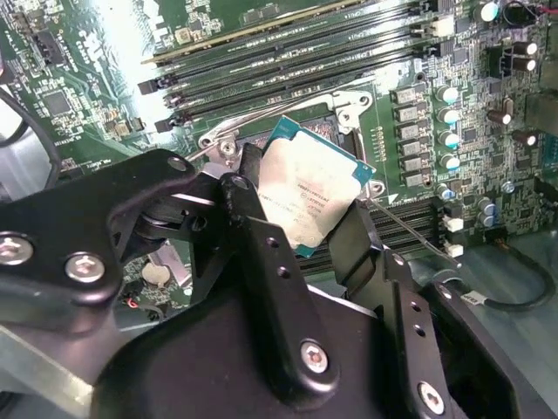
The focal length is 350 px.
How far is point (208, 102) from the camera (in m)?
0.196
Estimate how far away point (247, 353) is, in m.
0.065
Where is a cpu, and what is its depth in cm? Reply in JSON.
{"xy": [309, 196], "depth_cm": 14.5}
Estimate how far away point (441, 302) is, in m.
0.107
